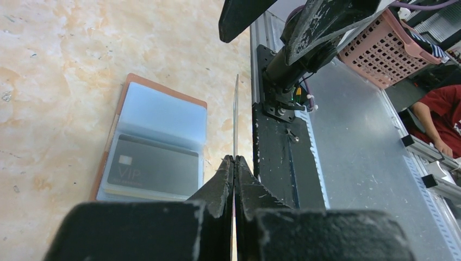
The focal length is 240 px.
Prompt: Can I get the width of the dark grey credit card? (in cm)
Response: 5.0 cm

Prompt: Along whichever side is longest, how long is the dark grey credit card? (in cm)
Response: 8.4 cm

